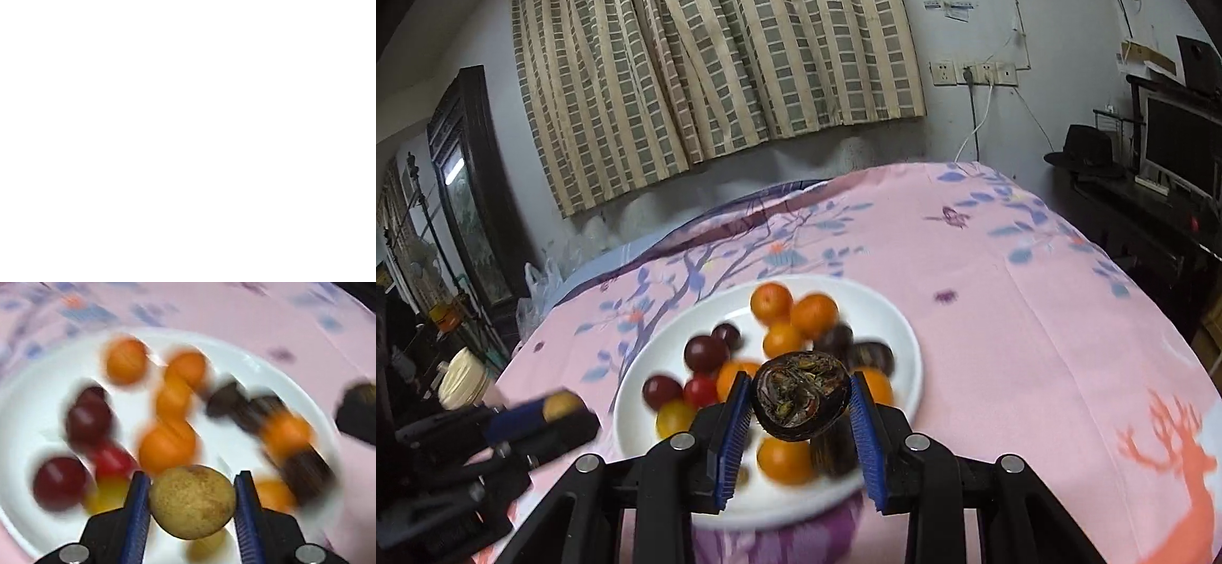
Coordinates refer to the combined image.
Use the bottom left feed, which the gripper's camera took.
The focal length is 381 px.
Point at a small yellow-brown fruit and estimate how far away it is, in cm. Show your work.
Pixel: (192, 501)
Edges: (191, 465), (191, 541)
Size in the image = 541 - 465 = 76 px
True size ≈ 2.3 cm
Distance = focal length · true size / size in the image = 381 · 2.3 / 76 = 11.5 cm
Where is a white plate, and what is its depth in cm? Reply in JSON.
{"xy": [23, 404], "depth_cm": 27.5}
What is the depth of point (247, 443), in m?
0.299
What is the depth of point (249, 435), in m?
0.306
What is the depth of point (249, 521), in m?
0.093
